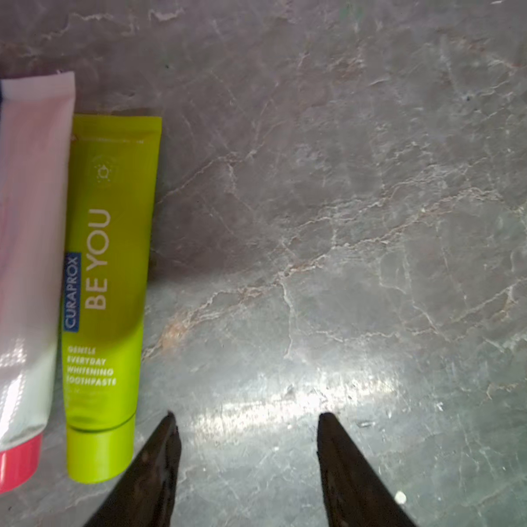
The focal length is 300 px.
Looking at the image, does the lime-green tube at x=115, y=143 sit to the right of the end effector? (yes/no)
no

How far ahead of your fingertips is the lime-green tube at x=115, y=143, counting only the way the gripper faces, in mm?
approx. 75 millimeters

